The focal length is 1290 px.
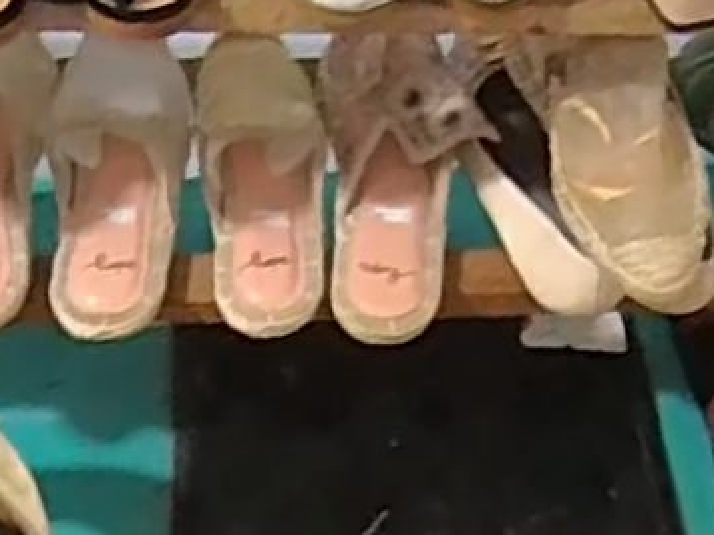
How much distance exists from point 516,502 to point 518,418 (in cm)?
5.9

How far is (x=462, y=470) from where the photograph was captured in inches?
36.90

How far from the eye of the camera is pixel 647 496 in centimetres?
93.8

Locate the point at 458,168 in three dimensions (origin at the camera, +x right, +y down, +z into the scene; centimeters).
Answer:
(6.6, -6.4, 83.3)

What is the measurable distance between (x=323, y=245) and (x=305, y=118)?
0.268 ft

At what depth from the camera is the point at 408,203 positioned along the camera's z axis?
31.17 inches

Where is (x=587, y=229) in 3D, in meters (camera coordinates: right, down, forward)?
(0.125, -0.021, 0.702)

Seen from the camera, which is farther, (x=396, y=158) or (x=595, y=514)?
(x=595, y=514)

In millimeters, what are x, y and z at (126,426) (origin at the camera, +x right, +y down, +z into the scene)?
(-167, 115, 948)

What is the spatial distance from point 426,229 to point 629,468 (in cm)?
27.2

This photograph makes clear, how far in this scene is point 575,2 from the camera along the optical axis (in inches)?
25.23

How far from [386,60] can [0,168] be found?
0.251m

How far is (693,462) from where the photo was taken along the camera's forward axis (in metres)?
0.972

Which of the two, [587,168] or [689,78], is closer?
[587,168]

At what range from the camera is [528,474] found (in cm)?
93.1

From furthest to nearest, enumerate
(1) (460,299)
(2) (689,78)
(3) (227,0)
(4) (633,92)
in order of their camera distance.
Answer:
1. (2) (689,78)
2. (1) (460,299)
3. (4) (633,92)
4. (3) (227,0)

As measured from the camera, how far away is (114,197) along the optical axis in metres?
0.786

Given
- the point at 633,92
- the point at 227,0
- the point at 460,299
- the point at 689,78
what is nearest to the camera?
the point at 227,0

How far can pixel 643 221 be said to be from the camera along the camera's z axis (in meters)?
0.694

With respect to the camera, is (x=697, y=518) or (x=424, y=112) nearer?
(x=424, y=112)

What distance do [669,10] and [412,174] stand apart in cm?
22.6

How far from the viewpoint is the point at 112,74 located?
0.806 metres

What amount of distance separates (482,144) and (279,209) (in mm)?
140
